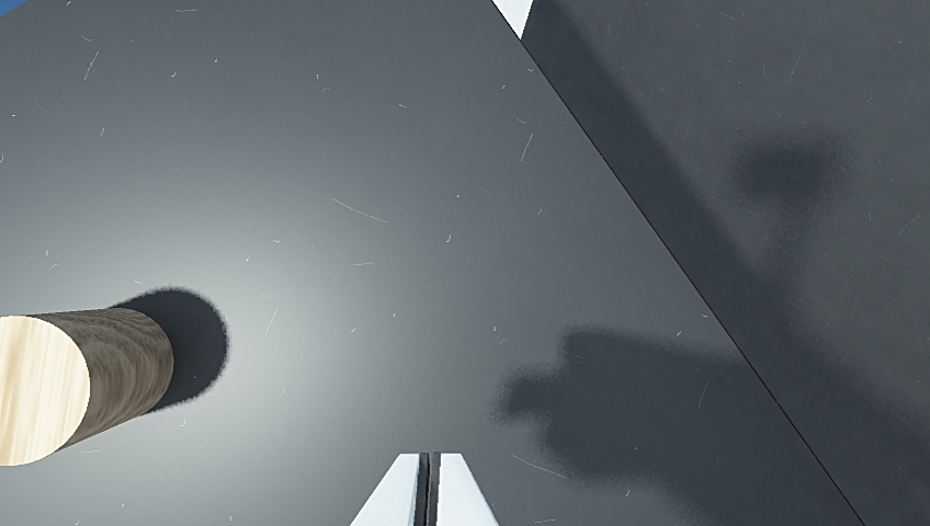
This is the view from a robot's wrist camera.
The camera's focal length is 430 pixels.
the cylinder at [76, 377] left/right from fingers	Left by 14.7cm
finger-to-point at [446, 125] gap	17.7cm
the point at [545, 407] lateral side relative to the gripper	Right
